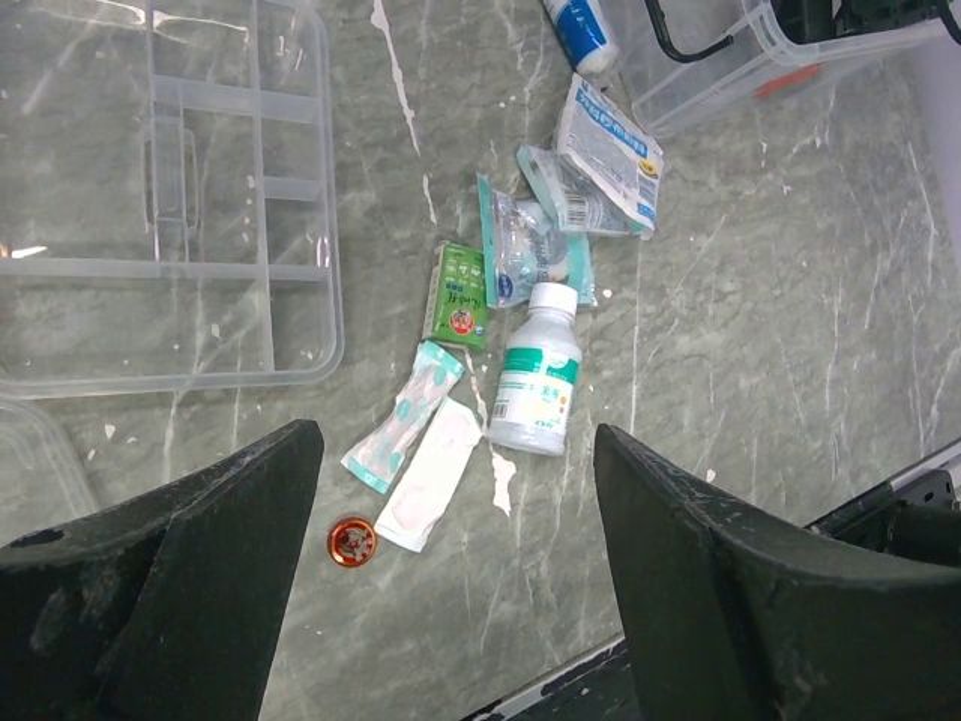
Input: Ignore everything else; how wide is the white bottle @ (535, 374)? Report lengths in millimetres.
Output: I'd put it at 45 mm.
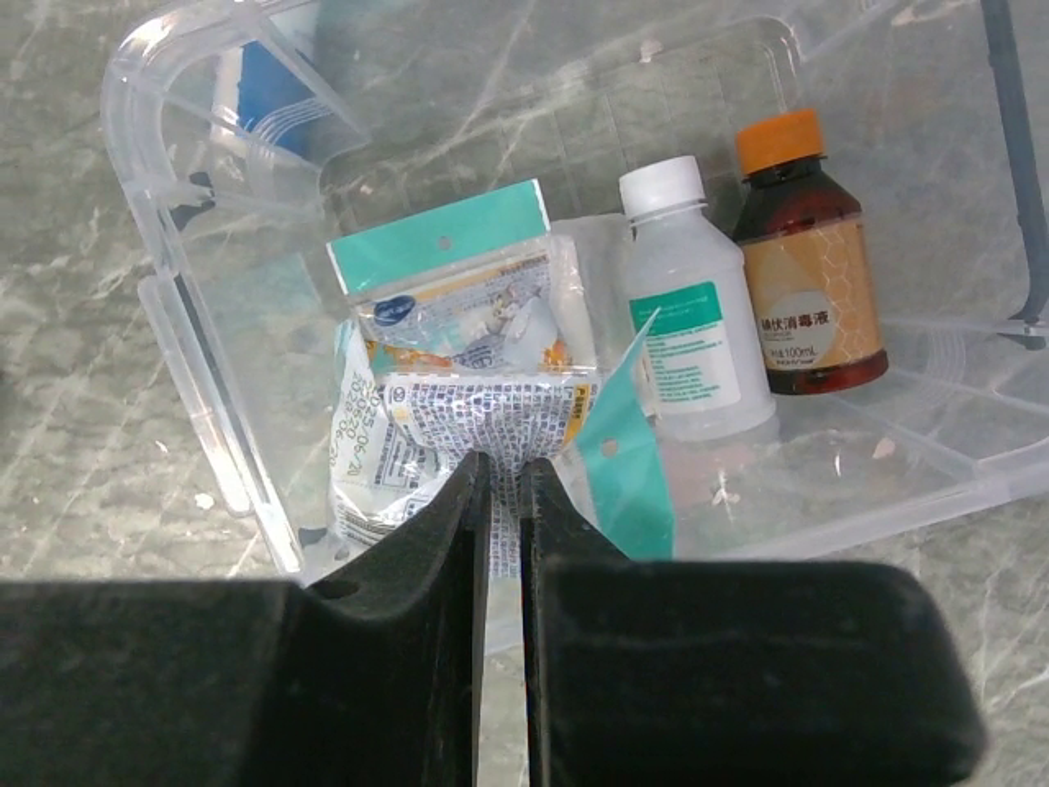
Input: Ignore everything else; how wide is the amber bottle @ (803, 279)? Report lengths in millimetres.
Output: I'd put it at 41 mm.
